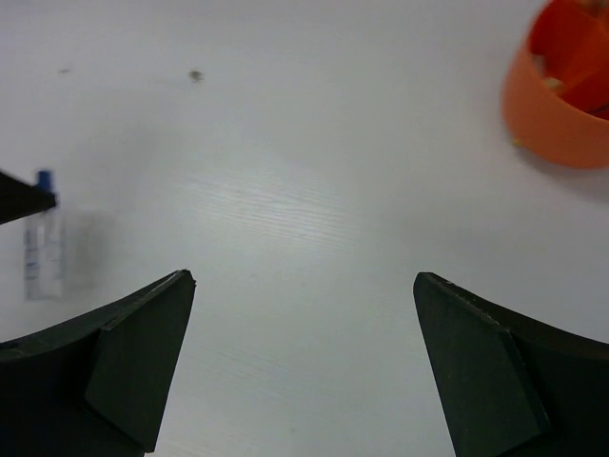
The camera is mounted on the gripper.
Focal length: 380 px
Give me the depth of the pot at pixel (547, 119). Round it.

31 cm.

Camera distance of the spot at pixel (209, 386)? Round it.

36 cm.

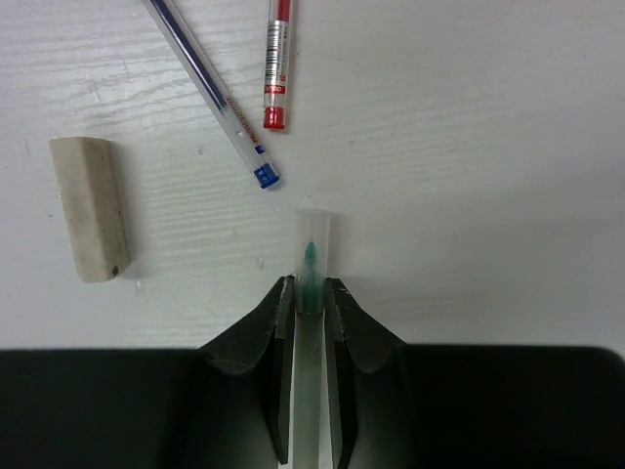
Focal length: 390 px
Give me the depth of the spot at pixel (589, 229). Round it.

15 cm.

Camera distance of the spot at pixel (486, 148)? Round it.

15 cm.

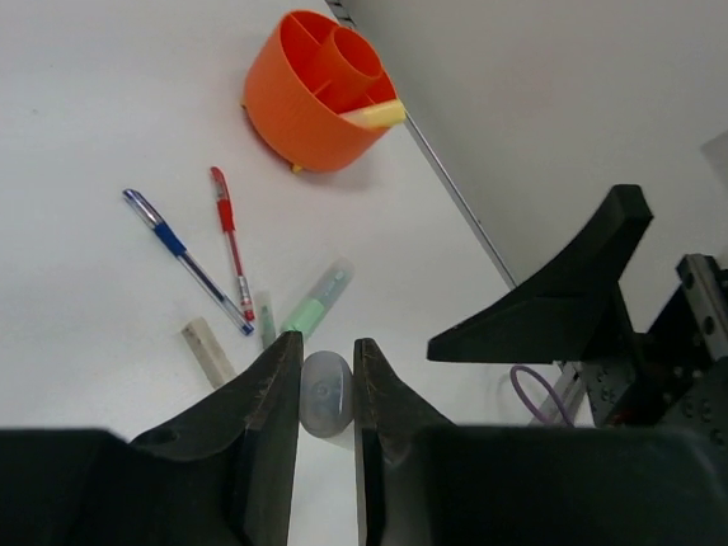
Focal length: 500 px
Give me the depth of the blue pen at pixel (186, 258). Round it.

39 cm.

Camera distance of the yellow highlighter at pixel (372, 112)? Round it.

49 cm.

